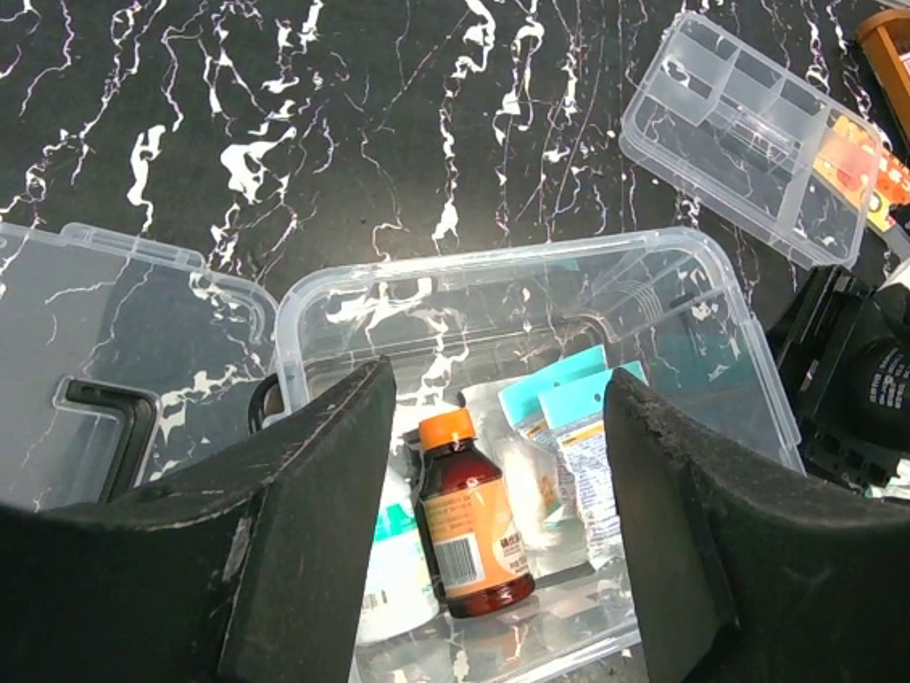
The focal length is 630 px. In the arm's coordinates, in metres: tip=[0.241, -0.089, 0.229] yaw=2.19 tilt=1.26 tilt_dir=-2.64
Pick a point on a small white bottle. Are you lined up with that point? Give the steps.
Small white bottle: at (398, 603)
Going straight down, the gripper lands at: (365, 470)
Offset right in the image ≈ 0.014 m
Offset up in the image ≈ -0.061 m
Image right, in the arm's axes = (cos(yaw), sin(yaw)) = (cos(2.19), sin(2.19)) = (-0.580, 0.814)
Image up, in the arm's axes = (-sin(yaw), cos(yaw)) = (-0.814, -0.580)
Move = offset right × image right + offset up × image up = 0.014 × (-0.580, 0.814) + (-0.061) × (-0.814, -0.580) = (0.042, 0.047) m
New position = tip + move = (0.241, -0.089) + (0.042, 0.047) = (0.283, -0.042) m
Length of the move = √(0.042² + 0.047²) = 0.063 m
Lined up (within 0.02 m)? 0.063 ≥ 0.02, so no
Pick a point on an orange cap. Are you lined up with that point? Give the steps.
Orange cap: at (453, 426)
Going straight down, the gripper lands at: (365, 470)
Offset right in the image ≈ 0.038 m
Offset up in the image ≈ 0.021 m
Image right, in the arm's axes = (cos(yaw), sin(yaw)) = (cos(2.19), sin(2.19)) = (-0.580, 0.814)
Image up, in the arm's axes = (-sin(yaw), cos(yaw)) = (-0.814, -0.580)
Move = offset right × image right + offset up × image up = 0.038 × (-0.580, 0.814) + 0.021 × (-0.814, -0.580) = (-0.039, 0.019) m
New position = tip + move = (0.241, -0.089) + (-0.039, 0.019) = (0.202, -0.070) m
Length of the move = √((-0.039)² + 0.019²) = 0.043 m
Lined up (within 0.02 m)? 0.043 ≥ 0.02, so no
